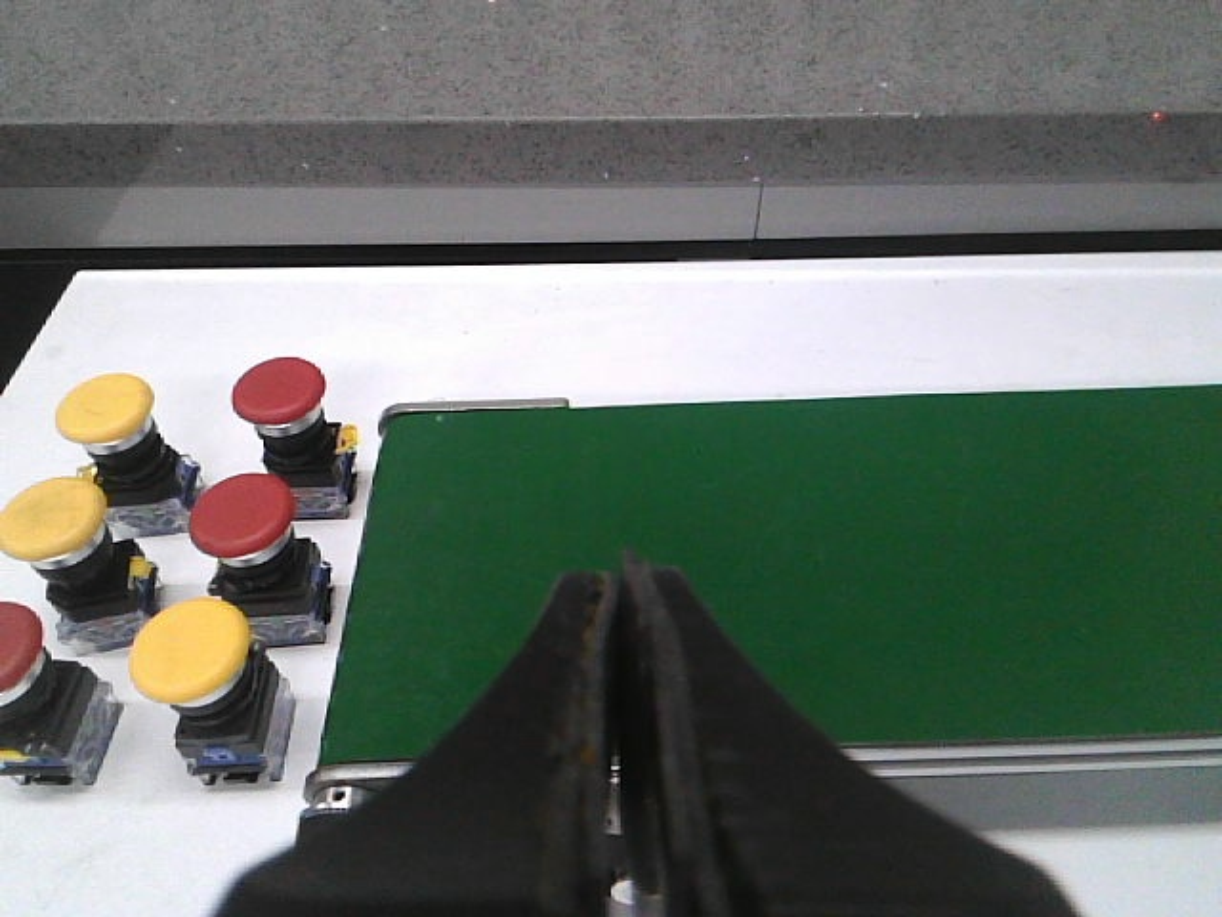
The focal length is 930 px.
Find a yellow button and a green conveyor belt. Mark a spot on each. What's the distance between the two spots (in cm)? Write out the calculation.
Yellow button: at (188, 650), depth: about 30.9 cm
Green conveyor belt: at (944, 568), depth: about 33.2 cm
Difference in the image plane: about 25.7 cm
Depth difference = 33.2 - 30.9 = 2.3 cm
Distance = sqrt(difference in the image plane^2 + depth difference^2) = sqrt(25.7^2 + 2.3^2) = 25.8 cm
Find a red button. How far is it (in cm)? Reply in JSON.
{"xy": [277, 390], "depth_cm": 39.2}
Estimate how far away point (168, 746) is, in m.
0.36
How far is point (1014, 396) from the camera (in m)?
0.39
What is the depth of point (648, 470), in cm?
36.6
